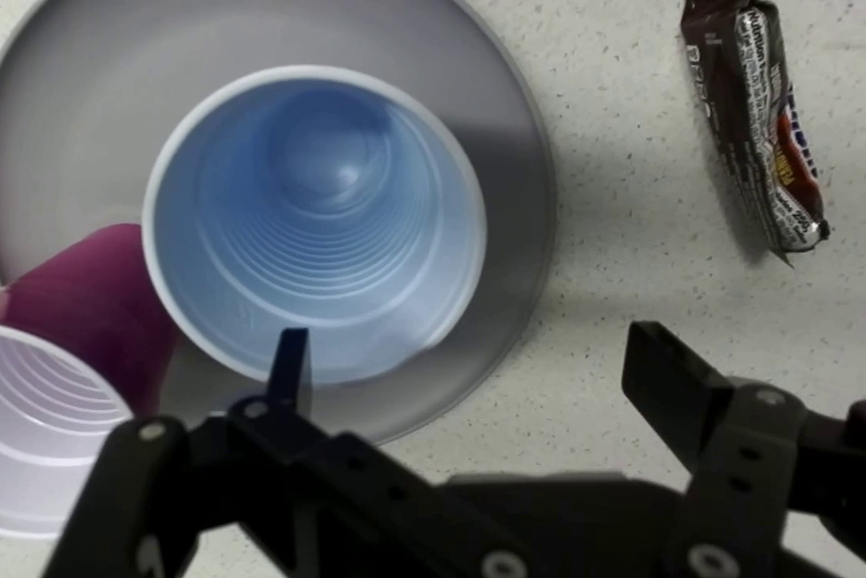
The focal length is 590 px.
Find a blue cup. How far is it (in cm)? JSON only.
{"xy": [315, 207], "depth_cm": 27.5}
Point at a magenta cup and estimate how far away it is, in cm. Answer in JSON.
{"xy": [2, 388], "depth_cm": 23.7}
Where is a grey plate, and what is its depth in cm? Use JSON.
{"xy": [112, 63], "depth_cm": 24.6}
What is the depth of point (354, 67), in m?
0.251
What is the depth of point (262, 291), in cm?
20.3
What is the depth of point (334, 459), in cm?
9.1
